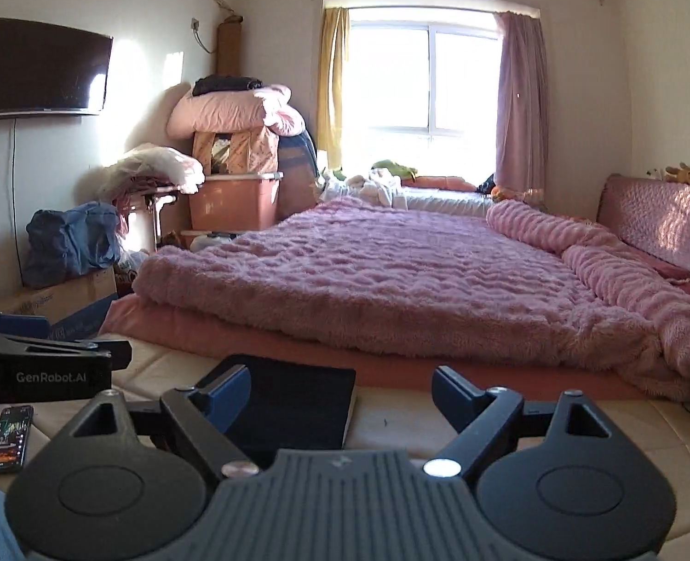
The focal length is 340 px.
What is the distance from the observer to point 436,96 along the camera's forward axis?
2352mm

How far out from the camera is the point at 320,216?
186.5 cm

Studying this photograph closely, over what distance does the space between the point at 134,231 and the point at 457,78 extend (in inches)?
97.50

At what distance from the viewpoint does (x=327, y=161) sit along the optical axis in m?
2.50

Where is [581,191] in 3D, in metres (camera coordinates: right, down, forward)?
(1.676, -0.645, 1.992)

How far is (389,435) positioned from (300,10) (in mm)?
2981

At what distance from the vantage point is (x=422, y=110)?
2404 millimetres

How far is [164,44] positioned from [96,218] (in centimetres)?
137.0

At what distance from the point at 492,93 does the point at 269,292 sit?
2.52m

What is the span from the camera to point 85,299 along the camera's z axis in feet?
3.72

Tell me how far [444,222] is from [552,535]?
1.90 metres

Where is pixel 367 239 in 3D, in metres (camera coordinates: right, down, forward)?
(0.086, -0.155, 1.306)

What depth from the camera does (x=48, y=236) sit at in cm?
94.5

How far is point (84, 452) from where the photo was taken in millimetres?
50

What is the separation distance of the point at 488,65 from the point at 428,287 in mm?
2440

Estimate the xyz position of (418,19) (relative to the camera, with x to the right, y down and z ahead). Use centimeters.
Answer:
(59.0, -210.8, 216.8)

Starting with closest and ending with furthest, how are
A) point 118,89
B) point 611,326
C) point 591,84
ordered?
1. point 611,326
2. point 118,89
3. point 591,84

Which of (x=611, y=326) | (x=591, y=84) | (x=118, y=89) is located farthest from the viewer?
(x=591, y=84)

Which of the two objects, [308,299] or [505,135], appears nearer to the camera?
[308,299]

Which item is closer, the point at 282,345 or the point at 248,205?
the point at 282,345

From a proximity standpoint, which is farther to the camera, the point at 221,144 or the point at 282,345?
the point at 221,144

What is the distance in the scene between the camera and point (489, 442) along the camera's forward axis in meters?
0.07

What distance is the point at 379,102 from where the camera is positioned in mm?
2446
